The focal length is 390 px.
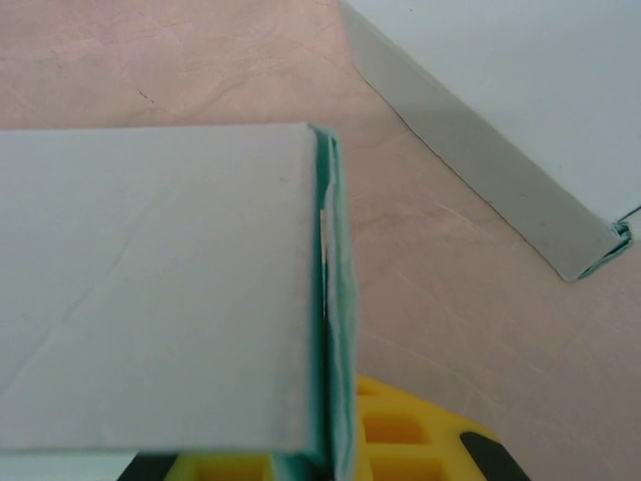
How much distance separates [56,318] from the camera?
74mm

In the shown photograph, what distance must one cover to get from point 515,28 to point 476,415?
0.446 feet

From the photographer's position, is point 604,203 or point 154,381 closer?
point 154,381

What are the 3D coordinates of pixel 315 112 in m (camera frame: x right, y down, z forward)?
(0.000, -0.066, 0.201)

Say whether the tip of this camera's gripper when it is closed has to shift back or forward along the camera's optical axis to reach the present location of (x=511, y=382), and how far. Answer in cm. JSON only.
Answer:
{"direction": "forward", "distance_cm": 4.2}

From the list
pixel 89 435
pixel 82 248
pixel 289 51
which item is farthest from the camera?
pixel 289 51

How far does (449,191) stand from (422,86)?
4.4cm

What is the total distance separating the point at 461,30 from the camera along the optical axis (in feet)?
0.473

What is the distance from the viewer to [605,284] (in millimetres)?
138

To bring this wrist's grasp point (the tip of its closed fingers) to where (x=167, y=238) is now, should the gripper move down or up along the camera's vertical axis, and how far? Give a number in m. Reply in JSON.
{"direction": "up", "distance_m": 0.036}

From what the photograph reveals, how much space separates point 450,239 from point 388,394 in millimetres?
97

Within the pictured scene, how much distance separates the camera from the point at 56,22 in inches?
11.95

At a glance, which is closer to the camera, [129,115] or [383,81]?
[383,81]

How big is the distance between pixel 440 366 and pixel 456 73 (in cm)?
10.5

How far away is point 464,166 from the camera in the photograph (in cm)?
15.8

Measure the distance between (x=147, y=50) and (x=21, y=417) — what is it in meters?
0.258

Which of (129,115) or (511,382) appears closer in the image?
(511,382)

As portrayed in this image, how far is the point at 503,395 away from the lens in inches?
5.26

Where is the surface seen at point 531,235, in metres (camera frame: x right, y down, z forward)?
(0.079, -0.002, 0.144)

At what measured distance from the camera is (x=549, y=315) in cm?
13.9

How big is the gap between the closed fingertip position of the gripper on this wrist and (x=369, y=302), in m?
0.069

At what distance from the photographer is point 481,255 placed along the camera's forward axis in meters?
0.153

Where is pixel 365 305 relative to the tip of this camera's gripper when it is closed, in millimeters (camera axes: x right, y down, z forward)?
(18, -10, 65)

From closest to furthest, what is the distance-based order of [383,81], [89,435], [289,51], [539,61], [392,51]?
[89,435], [539,61], [392,51], [383,81], [289,51]

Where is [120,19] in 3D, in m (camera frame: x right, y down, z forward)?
(-0.141, -0.161, 0.282)

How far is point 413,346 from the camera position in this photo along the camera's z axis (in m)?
0.147
